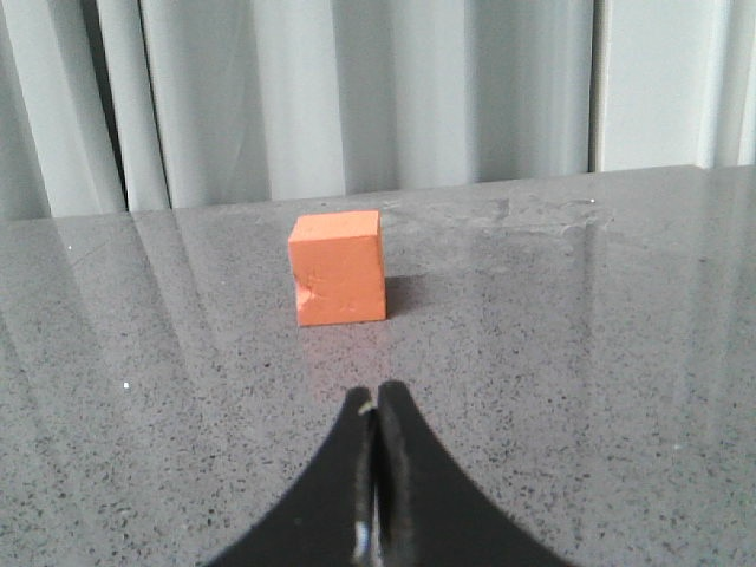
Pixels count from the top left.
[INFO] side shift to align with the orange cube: 3 centimeters to the left.
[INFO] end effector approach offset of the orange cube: 26 centimeters.
